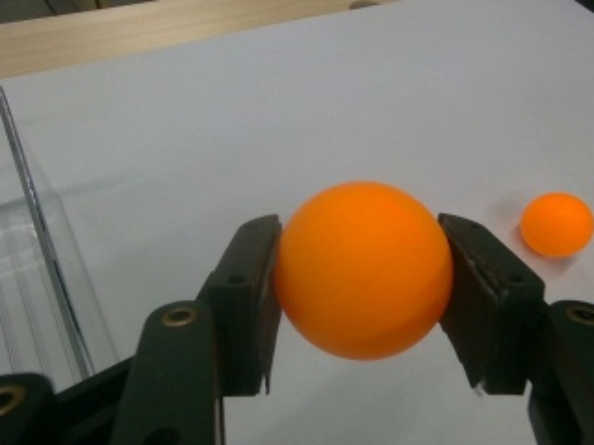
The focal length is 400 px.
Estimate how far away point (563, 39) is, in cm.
42.4
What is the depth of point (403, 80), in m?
0.340
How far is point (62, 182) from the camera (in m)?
0.232
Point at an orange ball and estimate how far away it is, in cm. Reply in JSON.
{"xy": [364, 266], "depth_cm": 6.8}
